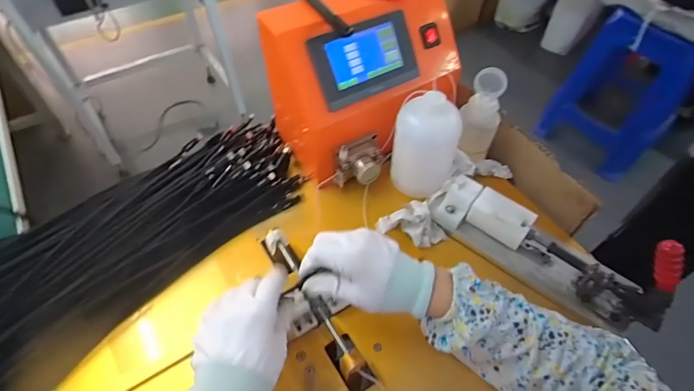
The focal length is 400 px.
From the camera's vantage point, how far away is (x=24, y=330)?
1.364 feet

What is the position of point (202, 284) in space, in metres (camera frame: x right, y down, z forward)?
(-0.167, 0.103, 0.475)

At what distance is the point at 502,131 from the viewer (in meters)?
0.58

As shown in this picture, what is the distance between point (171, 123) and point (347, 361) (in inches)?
61.33

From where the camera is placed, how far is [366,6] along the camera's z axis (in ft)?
1.57

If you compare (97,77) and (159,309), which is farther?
(97,77)

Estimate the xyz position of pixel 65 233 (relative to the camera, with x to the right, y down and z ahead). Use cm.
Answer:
(-31.4, 4.2, 46.7)

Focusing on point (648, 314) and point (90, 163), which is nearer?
point (648, 314)

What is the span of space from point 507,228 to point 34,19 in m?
1.42

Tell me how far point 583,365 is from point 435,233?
0.21m

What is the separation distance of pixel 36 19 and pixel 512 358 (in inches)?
58.96

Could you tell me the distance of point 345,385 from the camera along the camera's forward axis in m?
0.41

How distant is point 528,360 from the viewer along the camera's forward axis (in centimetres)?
36.0

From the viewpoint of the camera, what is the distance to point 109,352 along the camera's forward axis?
1.402 feet

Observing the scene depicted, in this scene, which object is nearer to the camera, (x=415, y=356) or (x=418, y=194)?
(x=415, y=356)

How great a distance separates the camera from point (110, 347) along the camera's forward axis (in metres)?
0.43

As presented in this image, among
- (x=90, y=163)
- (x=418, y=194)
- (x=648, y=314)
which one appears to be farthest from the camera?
(x=90, y=163)

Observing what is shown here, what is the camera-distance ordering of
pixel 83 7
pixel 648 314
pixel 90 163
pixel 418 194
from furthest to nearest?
pixel 90 163 → pixel 83 7 → pixel 418 194 → pixel 648 314

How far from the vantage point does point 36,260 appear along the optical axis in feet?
1.47

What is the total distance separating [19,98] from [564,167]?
6.848ft

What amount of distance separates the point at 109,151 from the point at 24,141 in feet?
1.20

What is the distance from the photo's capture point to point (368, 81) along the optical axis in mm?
494

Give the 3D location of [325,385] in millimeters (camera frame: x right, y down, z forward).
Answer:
(-21, 191, 407)
